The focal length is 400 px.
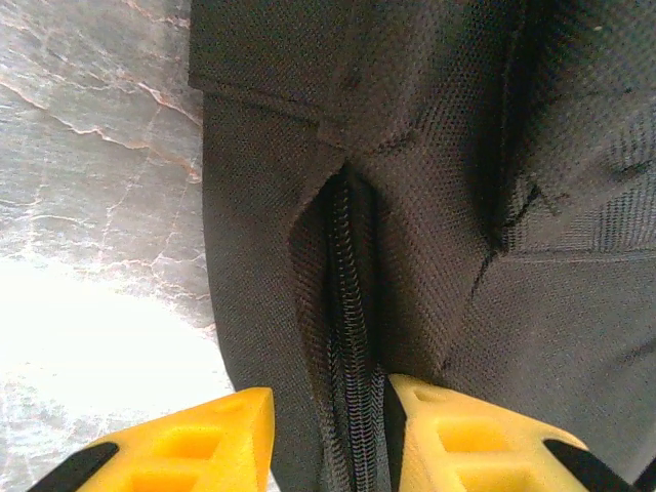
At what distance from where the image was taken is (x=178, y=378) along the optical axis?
0.615 ft

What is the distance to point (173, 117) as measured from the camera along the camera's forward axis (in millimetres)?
144

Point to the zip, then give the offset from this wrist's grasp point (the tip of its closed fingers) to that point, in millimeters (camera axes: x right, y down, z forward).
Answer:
(349, 309), offset (4, -21, -5)

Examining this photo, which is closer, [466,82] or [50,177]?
[466,82]

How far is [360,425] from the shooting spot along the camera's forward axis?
3.73 inches

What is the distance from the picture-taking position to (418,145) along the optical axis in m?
0.073

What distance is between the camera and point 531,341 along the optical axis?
0.112 m

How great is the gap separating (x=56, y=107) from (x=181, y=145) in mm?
40

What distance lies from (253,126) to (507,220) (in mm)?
62

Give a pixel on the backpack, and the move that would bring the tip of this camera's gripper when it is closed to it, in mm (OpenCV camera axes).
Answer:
(431, 204), offset (20, -43, -15)

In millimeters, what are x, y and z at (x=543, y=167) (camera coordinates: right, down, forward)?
(42, -15, 77)

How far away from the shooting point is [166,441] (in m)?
0.068

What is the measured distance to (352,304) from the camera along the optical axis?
3.47 inches

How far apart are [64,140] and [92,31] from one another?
0.117 ft

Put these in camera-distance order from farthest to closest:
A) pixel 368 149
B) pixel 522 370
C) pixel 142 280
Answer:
pixel 142 280
pixel 522 370
pixel 368 149

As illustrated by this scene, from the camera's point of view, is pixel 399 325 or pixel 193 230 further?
pixel 193 230

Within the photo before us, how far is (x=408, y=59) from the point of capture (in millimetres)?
66

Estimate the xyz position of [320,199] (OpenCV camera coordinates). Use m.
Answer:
(-0.001, -0.010, 0.084)

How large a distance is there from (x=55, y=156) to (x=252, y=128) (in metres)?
0.079
